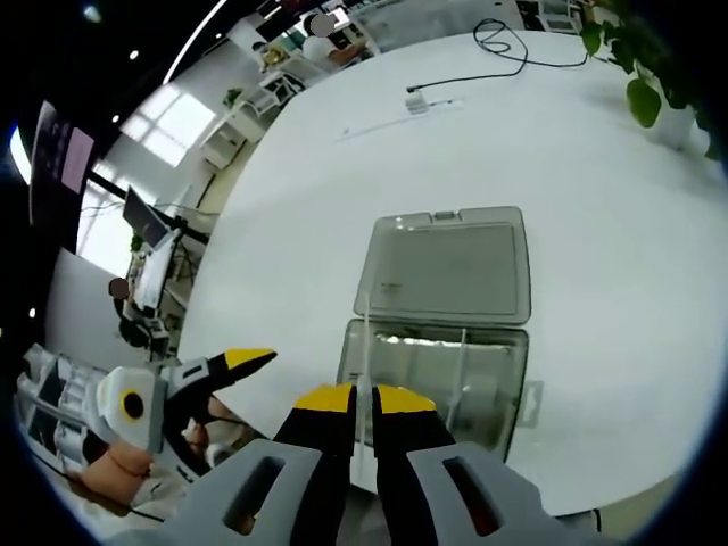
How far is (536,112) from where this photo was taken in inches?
9.61

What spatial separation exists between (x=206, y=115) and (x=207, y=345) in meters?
5.639

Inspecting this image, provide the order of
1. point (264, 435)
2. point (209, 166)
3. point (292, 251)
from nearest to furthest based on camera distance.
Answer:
point (264, 435), point (292, 251), point (209, 166)

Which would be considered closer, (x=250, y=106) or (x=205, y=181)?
(x=250, y=106)

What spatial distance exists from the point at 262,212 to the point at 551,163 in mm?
562

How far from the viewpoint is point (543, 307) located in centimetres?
18.1

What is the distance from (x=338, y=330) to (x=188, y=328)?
542 mm

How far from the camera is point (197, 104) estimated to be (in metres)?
3.166

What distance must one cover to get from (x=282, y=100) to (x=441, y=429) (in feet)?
12.056

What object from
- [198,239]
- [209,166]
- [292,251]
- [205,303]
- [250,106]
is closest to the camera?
[292,251]

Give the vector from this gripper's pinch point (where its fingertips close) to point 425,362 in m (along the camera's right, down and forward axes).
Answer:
(0.056, 0.021, 0.096)

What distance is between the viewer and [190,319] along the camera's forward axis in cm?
54.8

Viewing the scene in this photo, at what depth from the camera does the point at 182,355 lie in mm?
519

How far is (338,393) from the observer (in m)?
0.099

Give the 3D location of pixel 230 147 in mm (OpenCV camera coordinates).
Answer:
(-2649, -2571, 3682)

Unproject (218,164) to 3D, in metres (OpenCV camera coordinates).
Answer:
(-2.917, -2.270, 3.771)

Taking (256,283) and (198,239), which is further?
(198,239)

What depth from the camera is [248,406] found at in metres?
0.322

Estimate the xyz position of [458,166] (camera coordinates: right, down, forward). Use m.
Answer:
(0.127, -0.151, 0.284)

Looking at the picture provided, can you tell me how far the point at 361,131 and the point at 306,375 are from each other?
0.461 meters

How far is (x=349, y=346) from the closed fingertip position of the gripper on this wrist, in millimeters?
100

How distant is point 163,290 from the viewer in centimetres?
54.3

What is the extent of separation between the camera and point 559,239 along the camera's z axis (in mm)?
190

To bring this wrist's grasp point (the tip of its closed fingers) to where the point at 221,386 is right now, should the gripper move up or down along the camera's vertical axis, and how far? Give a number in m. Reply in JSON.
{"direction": "down", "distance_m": 0.041}

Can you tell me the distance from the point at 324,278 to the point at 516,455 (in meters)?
0.316

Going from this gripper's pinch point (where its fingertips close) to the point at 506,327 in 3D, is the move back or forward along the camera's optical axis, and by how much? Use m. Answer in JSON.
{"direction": "forward", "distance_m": 0.033}
